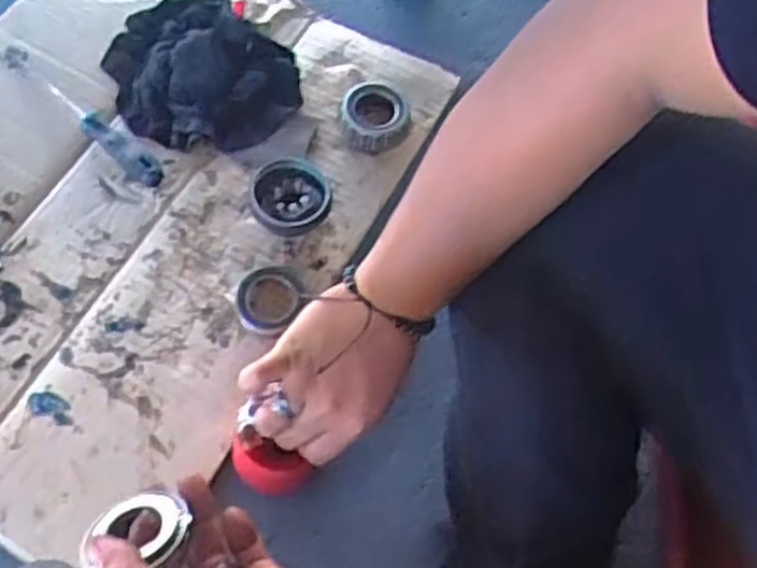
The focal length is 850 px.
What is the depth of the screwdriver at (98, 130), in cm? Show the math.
Edges: (50, 83), (155, 188)
True size across the view ~ 13.7 cm
Size in pixels = sqrt((155 - 50)**2 + (188 - 83)**2) = 148 px
Distance = focal length * true size / size in pixels = 850 * 13.7 / 148 = 78.7 cm
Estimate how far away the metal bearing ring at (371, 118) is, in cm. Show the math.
Edges: (375, 82), (375, 154)
True size across the view ~ 6.9 cm
Size in pixels = 154 - 82 = 72 px
Distance = focal length * true size / size in pixels = 850 * 6.9 / 72 = 81.5 cm
